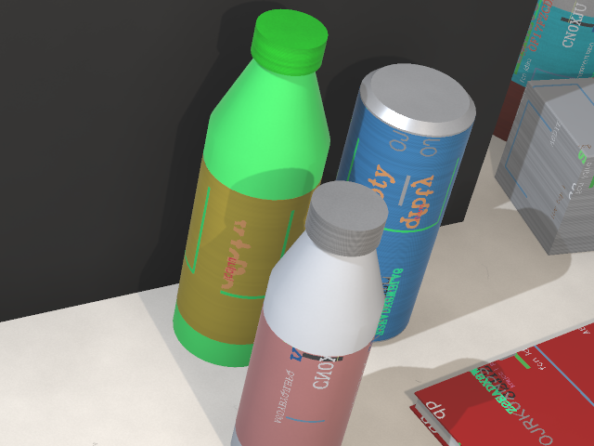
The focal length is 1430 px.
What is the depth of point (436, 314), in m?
0.725
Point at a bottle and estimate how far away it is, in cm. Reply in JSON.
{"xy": [316, 324], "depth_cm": 55.3}
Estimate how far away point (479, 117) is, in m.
0.737
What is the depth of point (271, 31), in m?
0.579
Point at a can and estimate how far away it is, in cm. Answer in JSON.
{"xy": [406, 170], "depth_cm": 62.7}
